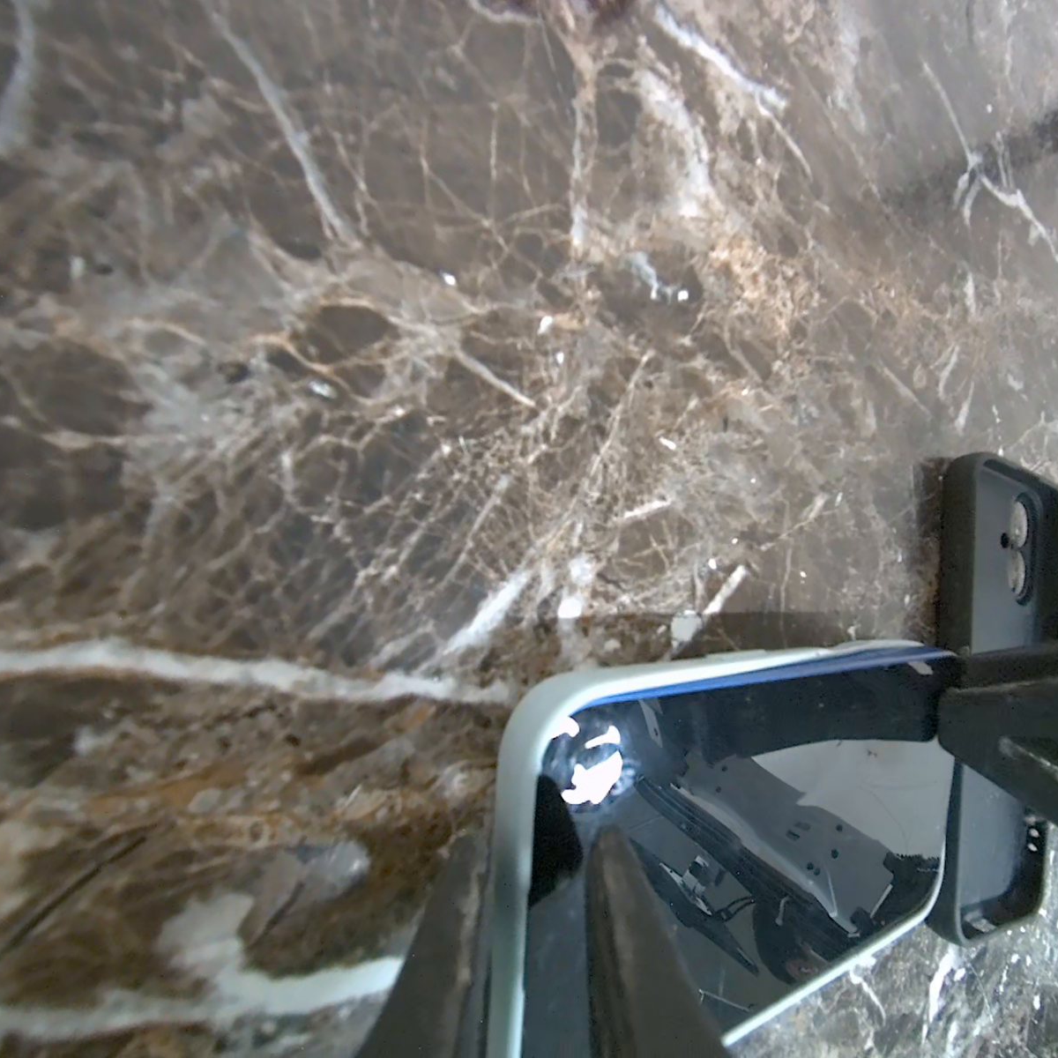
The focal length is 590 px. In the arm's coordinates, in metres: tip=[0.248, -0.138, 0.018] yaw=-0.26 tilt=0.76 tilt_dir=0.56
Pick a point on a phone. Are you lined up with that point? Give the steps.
Phone: pixel (766, 765)
Going straight down, the gripper lands at: (532, 869)
Gap right in the picture ≈ 0.060 m
Gap up in the picture ≈ 0.005 m
Picture right, in the arm's axes = (cos(yaw), sin(yaw)) = (cos(-0.26), sin(-0.26)) = (0.966, -0.257)
Picture up, in the arm's axes = (-sin(yaw), cos(yaw)) = (0.257, 0.966)
Move = gap right · picture right + gap up · picture up = 0.060 · (0.966, -0.257) + 0.005 · (0.257, 0.966) = (0.059, -0.011) m
Target = tip + move = (0.248, -0.138) + (0.059, -0.011) = (0.307, -0.149) m
Length of the move = √(0.059² + (-0.011)²) = 0.060 m
Lined up (within 0.02 m)? 0.060 ≥ 0.02, so no
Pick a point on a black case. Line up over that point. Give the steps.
Black case: pixel (989, 614)
Going straight down, the gripper lands at: (532, 869)
Gap right in the picture ≈ 0.198 m
Gap up in the picture ≈ 0.028 m
Picture right, in the arm's axes = (cos(yaw), sin(yaw)) = (cos(-0.26), sin(-0.26)) = (0.966, -0.257)
Picture up, in the arm's axes = (-sin(yaw), cos(yaw)) = (0.257, 0.966)
Move = gap right · picture right + gap up · picture up = 0.198 · (0.966, -0.257) + 0.028 · (0.257, 0.966) = (0.198, -0.024) m
Target = tip + move = (0.248, -0.138) + (0.198, -0.024) = (0.446, -0.162) m
Length of the move = √(0.198² + (-0.024)²) = 0.199 m
Lined up to begin with (within 0.02 m)? 0.199 ≥ 0.02, so no
